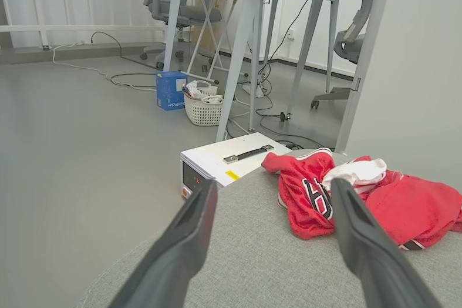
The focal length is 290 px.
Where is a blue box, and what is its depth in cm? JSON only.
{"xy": [169, 79], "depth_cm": 155.1}
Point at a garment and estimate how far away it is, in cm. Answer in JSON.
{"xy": [302, 194], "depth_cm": 33.6}
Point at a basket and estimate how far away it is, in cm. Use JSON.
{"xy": [203, 111], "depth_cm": 145.2}
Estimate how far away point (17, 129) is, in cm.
129.9
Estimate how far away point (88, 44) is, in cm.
250.7
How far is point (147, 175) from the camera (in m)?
1.085
